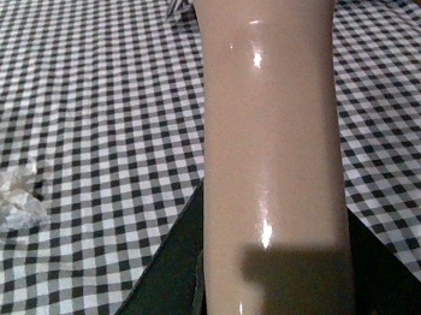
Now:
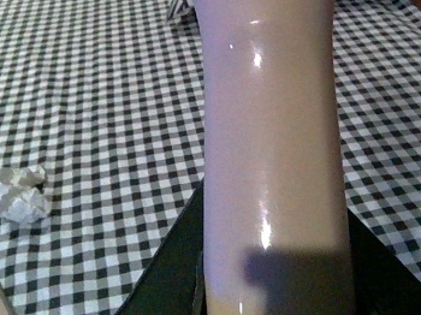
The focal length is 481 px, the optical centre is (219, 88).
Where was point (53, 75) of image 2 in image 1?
[52, 72]
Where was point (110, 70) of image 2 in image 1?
[109, 67]
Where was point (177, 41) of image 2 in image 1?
[177, 38]
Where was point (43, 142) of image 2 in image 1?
[43, 139]
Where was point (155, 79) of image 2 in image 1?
[155, 77]
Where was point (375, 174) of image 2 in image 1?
[376, 172]
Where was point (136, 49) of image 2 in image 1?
[136, 46]
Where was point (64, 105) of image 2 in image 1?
[63, 102]
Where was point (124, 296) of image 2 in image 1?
[124, 293]
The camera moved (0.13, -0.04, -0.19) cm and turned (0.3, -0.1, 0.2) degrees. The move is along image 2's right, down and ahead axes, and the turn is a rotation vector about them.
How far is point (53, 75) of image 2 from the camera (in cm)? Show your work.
In image 1: (52, 72)
Lens distortion: small
Corrected for the turn = (52, 72) rotated by (-0.3, 0.1, -0.2) degrees = (53, 75)
Disparity in x = 53 - 53 = 0 px, too small to triangulate
Depth by eye ≈ 69.8 cm
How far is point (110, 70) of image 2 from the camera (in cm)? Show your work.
In image 1: (109, 67)
Lens distortion: small
Corrected for the turn = (109, 67) rotated by (-0.3, 0.1, -0.2) degrees = (110, 70)
Disparity in x = 110 - 110 = 0 px, too small to triangulate
Depth by eye ≈ 69.6 cm
